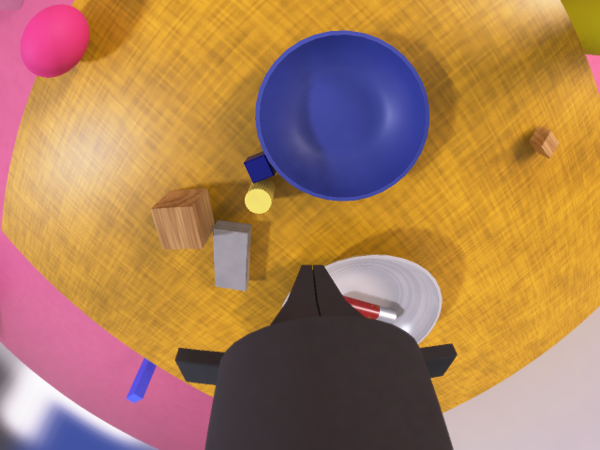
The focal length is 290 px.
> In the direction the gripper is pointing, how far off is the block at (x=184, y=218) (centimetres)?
8.7 cm
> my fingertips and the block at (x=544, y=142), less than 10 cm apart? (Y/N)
N
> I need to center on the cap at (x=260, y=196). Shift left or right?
left
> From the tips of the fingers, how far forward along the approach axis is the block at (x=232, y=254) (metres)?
0.106 m
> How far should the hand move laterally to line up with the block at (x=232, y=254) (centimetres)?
6.6 cm left
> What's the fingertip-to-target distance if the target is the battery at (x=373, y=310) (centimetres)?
18.2 cm
